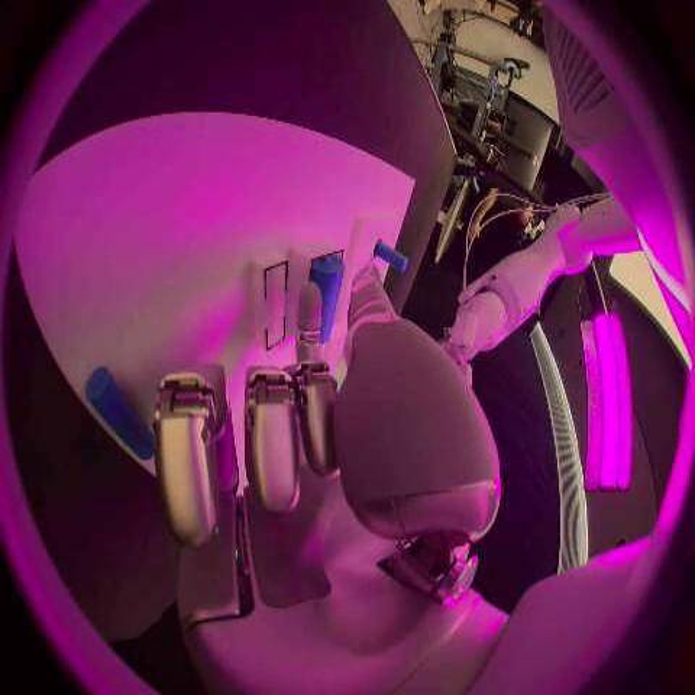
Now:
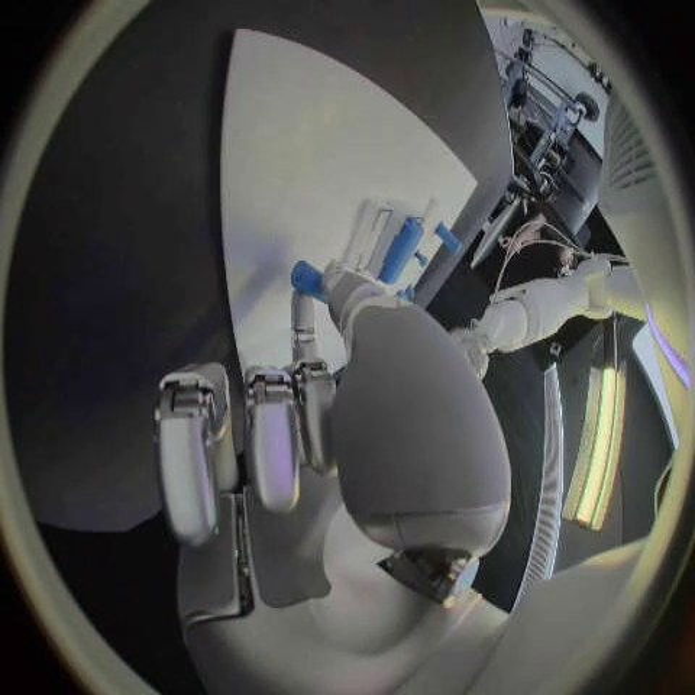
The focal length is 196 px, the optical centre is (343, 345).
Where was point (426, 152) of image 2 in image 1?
[324, 165]
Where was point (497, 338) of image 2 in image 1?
[475, 341]
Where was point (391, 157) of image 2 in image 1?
[264, 194]
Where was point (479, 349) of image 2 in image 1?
[460, 359]
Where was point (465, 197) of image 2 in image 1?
[406, 201]
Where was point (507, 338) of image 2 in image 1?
[486, 335]
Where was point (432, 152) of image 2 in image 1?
[334, 162]
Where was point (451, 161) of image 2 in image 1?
[369, 164]
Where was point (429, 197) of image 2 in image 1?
[351, 218]
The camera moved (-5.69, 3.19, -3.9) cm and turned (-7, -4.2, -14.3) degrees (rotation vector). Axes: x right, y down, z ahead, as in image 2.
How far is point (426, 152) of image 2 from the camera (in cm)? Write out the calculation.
Match in image 1: (324, 165)
Lens distortion: too large to triangulate
Depth by eye: about 14.3 cm
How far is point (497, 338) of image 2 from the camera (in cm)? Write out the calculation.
Match in image 1: (475, 341)
Lens distortion: too large to triangulate
Depth by eye: about 34.0 cm
